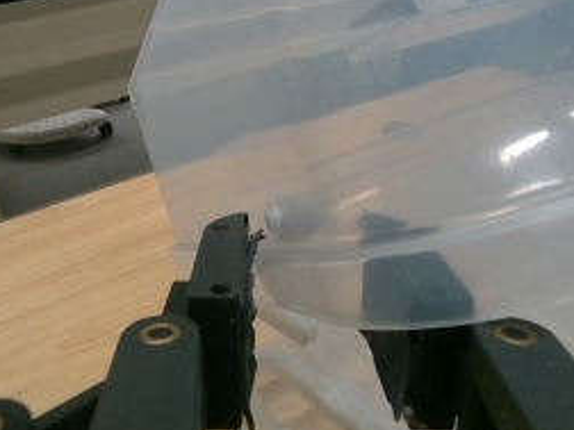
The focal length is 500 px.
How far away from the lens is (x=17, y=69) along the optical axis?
1196 mm

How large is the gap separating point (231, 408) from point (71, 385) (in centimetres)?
25.6

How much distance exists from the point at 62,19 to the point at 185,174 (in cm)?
124.4

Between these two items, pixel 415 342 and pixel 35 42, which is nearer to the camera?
pixel 415 342

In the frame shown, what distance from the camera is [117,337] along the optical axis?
32.2cm

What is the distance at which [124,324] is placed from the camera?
0.332m

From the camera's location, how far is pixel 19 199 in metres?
1.525

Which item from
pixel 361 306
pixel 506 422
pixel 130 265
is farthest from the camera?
pixel 130 265

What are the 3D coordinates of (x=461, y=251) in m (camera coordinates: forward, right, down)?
(0.077, 0.027, 0.006)

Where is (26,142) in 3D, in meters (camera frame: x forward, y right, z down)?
(1.695, -0.923, -0.258)

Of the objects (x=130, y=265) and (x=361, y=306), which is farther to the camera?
(x=130, y=265)

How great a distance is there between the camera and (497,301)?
0.078 metres

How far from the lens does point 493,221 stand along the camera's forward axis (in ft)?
0.254

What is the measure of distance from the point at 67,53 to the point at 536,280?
1.380m

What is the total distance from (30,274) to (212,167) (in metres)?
0.278

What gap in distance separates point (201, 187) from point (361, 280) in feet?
0.329

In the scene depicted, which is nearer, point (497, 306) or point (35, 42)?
point (497, 306)

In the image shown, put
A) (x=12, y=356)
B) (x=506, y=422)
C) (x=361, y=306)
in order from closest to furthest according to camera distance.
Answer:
(x=506, y=422)
(x=361, y=306)
(x=12, y=356)

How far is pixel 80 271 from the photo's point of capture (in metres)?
0.377

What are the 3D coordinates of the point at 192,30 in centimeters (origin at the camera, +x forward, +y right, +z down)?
(17.7, -3.4, -6.6)

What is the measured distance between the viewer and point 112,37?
1289 mm

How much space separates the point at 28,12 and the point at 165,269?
1081 mm

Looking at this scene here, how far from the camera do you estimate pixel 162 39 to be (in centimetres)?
18.1
